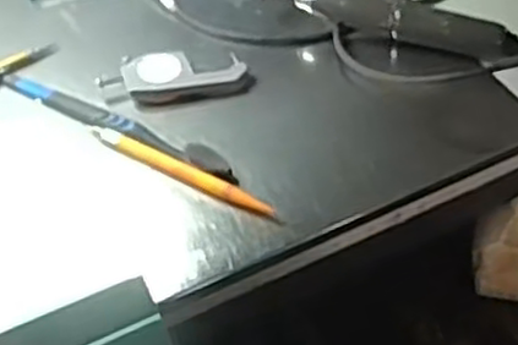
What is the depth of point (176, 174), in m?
0.515
